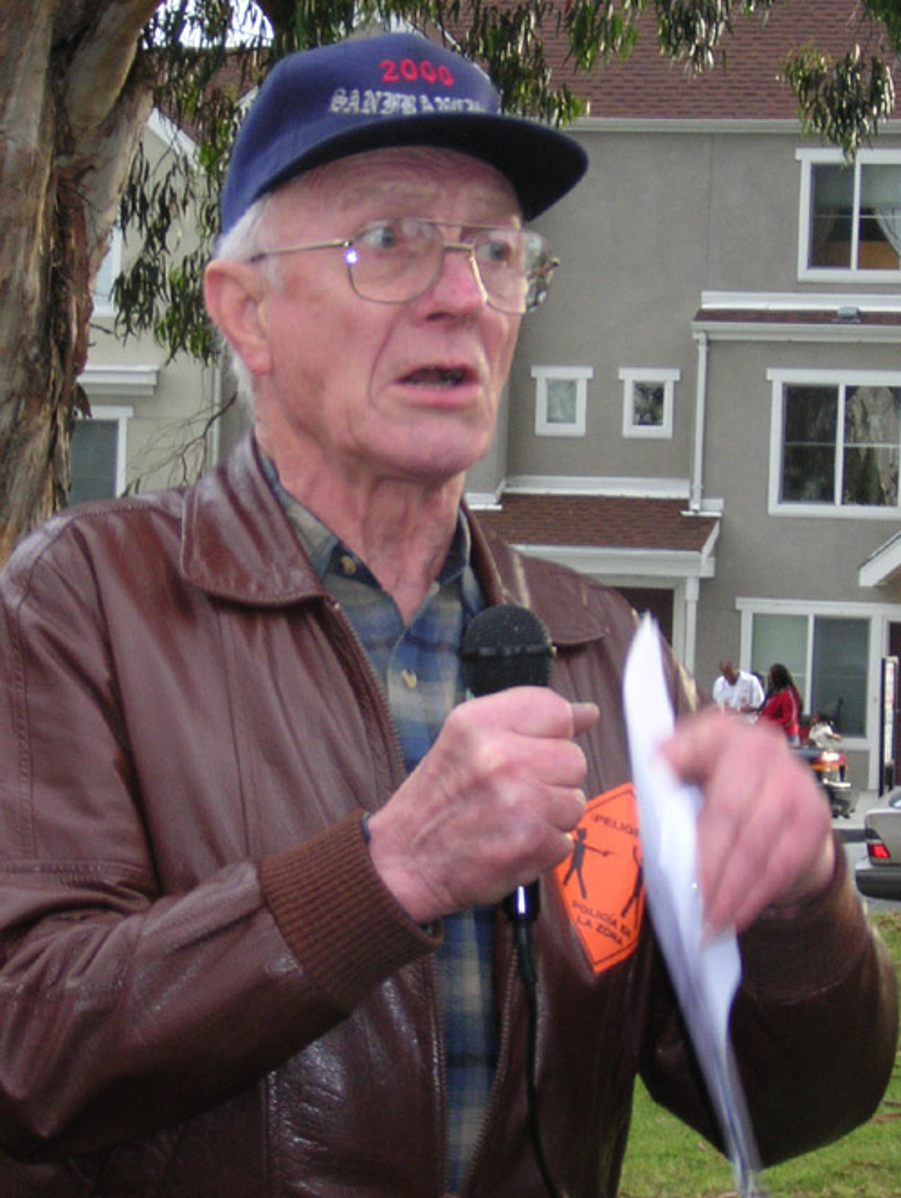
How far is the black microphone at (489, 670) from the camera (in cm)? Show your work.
Edges: (528, 610), (510, 919)
Actual size across the view ≈ 16.5 cm
Apparent size = √((528 - 510)² + (919 - 610)²) = 310 px
Focal length ≈ 3730 px
Distance = focal length × actual size / apparent size = 3730 × 16.5 / 310 = 198.5 cm
